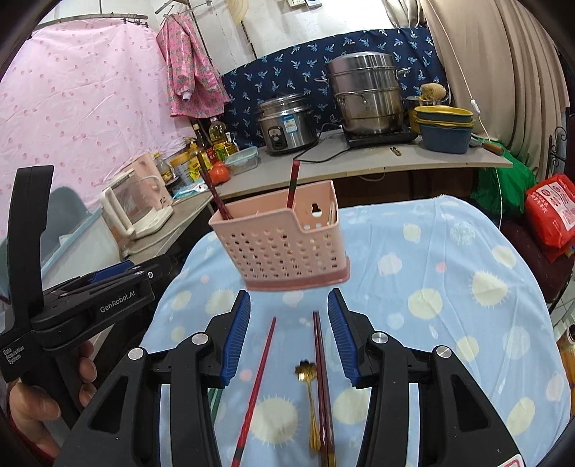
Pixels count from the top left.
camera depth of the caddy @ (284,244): 313 mm
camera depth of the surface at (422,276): 291 mm
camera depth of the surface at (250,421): 202 mm
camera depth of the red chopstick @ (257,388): 239 mm
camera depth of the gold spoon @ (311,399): 211 mm
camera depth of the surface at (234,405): 224 mm
